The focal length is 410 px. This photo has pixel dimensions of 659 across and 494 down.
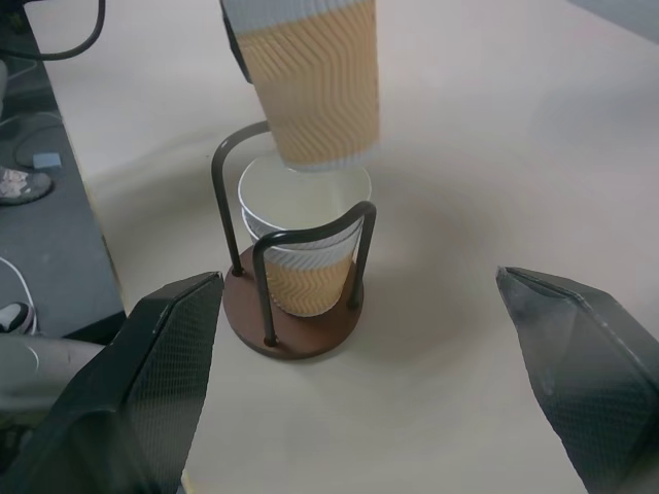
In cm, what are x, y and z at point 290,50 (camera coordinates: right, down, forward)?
(-1.4, -8.0, 16.5)

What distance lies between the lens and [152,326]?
0.07 meters

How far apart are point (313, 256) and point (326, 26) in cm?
11.4

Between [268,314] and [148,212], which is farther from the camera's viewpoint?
[148,212]

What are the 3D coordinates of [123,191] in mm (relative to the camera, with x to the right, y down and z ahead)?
(-188, -51, 375)

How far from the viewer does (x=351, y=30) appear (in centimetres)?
16.6

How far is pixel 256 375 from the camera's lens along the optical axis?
0.28m

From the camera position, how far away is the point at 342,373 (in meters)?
0.28

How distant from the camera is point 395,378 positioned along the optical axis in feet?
0.93

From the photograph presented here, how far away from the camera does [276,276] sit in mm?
248

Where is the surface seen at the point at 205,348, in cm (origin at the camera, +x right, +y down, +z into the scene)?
(-2.6, 2.2, 8.9)

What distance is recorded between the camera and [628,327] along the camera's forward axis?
0.215 feet

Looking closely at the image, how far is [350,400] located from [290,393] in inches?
1.59

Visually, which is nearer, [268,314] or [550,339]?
[550,339]

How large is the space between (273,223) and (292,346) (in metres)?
0.10

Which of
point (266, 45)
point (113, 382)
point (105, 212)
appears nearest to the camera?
point (113, 382)

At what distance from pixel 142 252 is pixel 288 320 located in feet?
0.46

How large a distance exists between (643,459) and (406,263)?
0.28m

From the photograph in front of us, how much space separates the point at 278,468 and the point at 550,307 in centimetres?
21.9

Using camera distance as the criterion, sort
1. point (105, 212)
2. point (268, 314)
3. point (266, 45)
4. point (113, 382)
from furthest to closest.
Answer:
point (105, 212) > point (268, 314) > point (266, 45) > point (113, 382)

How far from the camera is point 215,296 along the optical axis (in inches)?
3.82

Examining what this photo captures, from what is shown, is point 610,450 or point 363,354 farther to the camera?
point 363,354

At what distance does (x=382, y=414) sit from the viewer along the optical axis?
0.27m
